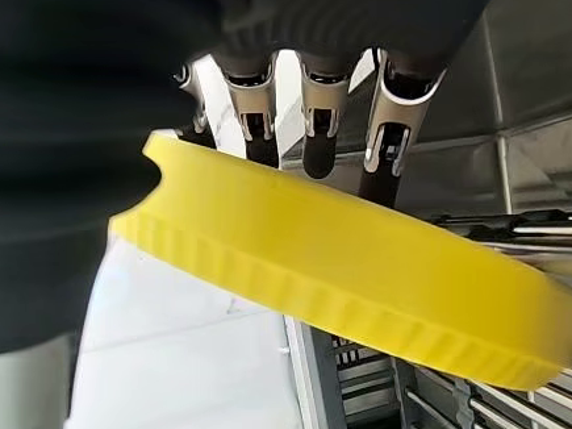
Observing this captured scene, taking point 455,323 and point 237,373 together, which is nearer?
point 455,323

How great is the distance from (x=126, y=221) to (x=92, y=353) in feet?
1.312

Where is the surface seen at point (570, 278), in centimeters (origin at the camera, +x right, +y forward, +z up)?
(9.8, 14.3, -2.2)

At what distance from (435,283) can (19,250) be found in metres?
0.088

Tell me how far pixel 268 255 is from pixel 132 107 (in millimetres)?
62

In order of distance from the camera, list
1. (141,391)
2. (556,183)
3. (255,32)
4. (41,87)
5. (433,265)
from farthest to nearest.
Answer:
(141,391)
(556,183)
(433,265)
(255,32)
(41,87)

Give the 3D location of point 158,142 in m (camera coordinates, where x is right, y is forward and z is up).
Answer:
(-0.035, 0.116, 0.020)

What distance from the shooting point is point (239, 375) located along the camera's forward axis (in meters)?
0.493

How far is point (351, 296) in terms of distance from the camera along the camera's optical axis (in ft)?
0.339

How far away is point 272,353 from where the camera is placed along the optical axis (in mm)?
501

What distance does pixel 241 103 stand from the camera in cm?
14.2

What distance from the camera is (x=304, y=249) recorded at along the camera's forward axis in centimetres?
10.5

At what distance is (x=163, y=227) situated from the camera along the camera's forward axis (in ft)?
0.389

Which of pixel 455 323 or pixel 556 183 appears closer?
pixel 455 323

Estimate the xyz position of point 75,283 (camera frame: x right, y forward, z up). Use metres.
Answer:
(-0.030, 0.058, -0.010)

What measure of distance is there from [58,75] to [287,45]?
0.047 meters

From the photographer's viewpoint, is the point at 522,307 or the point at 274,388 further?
the point at 274,388

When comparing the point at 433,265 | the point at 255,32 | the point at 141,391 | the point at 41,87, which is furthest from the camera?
the point at 141,391

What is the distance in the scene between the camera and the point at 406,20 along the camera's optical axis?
0.075m

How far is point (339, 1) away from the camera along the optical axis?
0.227ft

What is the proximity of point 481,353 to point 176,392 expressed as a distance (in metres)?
0.446

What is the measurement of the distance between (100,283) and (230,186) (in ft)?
1.324

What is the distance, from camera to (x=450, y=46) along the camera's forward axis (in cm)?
8.4
